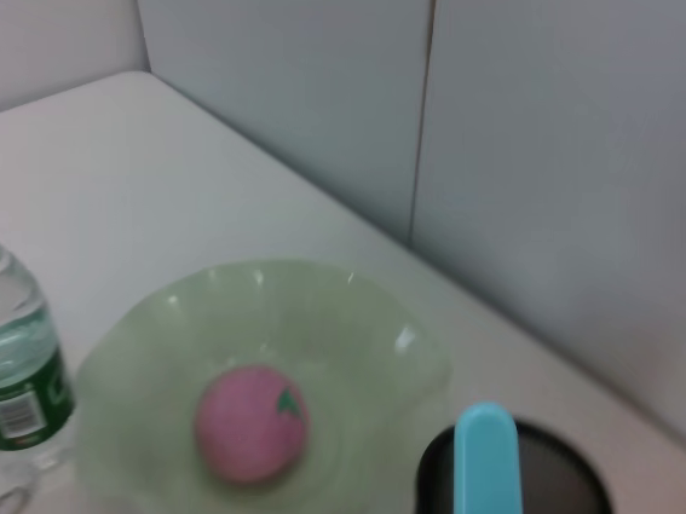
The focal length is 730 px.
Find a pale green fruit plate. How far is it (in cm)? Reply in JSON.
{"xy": [369, 371], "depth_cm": 47.1}
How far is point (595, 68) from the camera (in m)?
0.414
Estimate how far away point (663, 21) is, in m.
0.374
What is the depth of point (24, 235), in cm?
61.3
